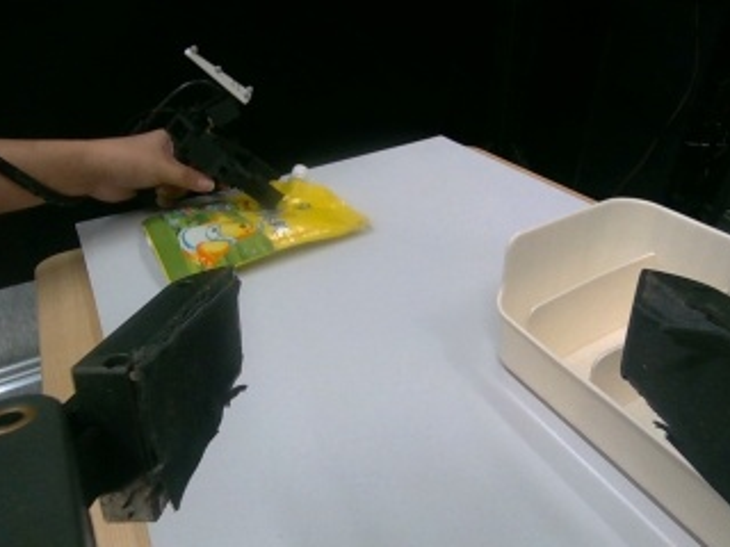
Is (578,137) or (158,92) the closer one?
(158,92)

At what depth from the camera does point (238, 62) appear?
1188 mm

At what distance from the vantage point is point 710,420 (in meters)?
0.074

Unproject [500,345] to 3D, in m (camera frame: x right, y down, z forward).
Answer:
(0.093, 0.049, 0.335)

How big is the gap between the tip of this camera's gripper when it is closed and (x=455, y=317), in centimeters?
29.1

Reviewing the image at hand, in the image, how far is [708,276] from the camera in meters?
0.323

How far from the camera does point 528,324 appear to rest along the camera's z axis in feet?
1.010

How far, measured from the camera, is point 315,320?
401 millimetres

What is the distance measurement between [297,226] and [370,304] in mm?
132

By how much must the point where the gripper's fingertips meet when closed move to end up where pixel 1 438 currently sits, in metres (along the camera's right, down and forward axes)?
(-0.054, 0.012, -0.055)

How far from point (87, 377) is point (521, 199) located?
1.819 ft

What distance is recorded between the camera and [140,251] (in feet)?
1.630

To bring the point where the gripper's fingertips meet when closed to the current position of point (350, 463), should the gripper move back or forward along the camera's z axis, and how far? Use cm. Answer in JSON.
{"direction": "forward", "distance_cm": 17.9}

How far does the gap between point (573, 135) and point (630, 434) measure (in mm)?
1423

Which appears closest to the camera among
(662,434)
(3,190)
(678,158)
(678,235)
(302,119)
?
(662,434)

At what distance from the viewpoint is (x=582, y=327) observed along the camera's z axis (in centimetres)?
34.1

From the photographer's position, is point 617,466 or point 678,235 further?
point 678,235

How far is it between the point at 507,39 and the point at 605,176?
0.524m

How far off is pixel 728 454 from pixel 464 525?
0.703 ft

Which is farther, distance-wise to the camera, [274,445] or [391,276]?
[391,276]

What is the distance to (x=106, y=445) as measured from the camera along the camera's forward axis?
67mm

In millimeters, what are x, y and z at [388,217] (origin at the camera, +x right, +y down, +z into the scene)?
(27, -61, 538)

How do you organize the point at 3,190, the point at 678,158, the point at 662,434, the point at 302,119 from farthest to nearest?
the point at 678,158 > the point at 302,119 > the point at 3,190 > the point at 662,434

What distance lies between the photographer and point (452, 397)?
0.328 meters

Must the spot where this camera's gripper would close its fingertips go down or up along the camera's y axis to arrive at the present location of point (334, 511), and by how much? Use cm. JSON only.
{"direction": "down", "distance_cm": 12.2}

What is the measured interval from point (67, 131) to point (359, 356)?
40.70 inches

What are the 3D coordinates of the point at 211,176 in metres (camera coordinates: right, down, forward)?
(-0.159, -0.101, 0.520)
